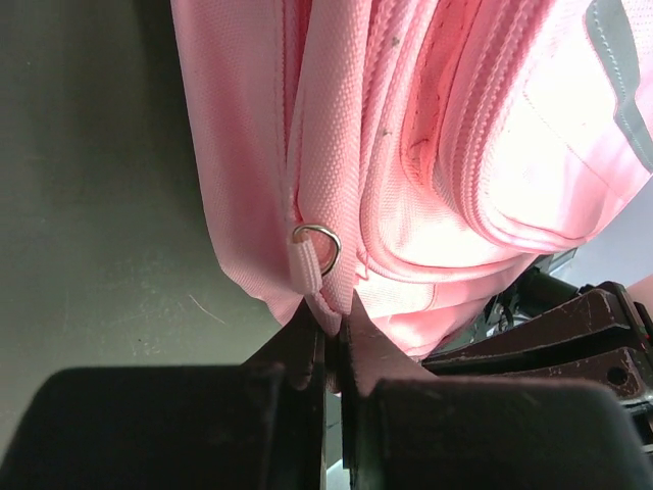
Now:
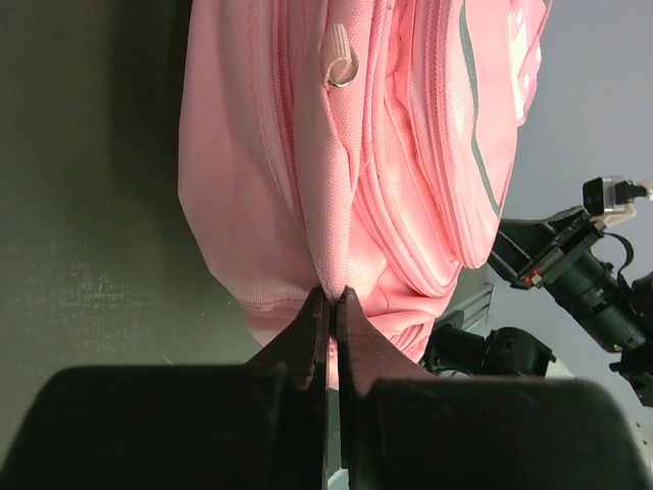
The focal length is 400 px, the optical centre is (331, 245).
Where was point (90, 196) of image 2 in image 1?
[50, 22]
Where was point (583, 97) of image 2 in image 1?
out of view
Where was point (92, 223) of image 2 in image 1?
[60, 78]
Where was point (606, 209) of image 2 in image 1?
out of view
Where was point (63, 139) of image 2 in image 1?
out of view
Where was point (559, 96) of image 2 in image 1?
out of view
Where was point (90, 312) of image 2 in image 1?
[71, 234]
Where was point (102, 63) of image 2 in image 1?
out of view
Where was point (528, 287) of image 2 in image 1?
out of view
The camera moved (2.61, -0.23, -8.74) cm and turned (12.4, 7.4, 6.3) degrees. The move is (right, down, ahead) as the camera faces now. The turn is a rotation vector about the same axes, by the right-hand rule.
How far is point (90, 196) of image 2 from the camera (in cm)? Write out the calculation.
Same point in image 1: (50, 22)
Lens distortion: small
With the camera's turn undone = (50, 22) rotated by (-12.4, -7.4, -6.3) degrees = (-25, 142)
Disparity in x = -25 - 90 = -115 px
Pixels from centre = -25 - 331 = -356 px
Depth = (focal length × move right - pixels from centre × move ahead) / disparity = (400 × 2.61 - (-356) × (-8.74)) / (-115) = (1044 - 3111.44) / (-115) = -2067.44 / (-115) = 18.0 cm
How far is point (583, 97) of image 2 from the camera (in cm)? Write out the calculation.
Same point in image 1: out of view, so can't triangulate
Depth ≈ 74.0 cm
